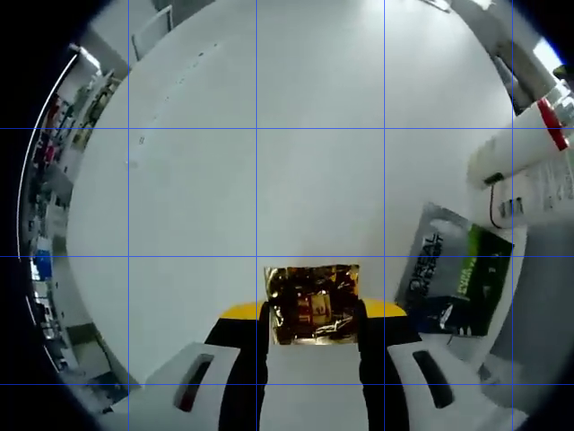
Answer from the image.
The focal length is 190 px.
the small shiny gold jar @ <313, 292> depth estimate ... 11 centimetres
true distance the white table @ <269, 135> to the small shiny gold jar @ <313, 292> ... 14 centimetres
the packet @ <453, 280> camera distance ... 13 centimetres
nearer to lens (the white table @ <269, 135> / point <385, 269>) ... point <385, 269>
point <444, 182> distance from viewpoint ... 15 centimetres
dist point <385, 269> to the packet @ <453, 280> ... 8 centimetres
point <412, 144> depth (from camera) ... 15 centimetres
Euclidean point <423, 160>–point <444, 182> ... 3 centimetres
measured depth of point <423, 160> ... 15 centimetres
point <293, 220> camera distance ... 16 centimetres
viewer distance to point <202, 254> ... 16 centimetres
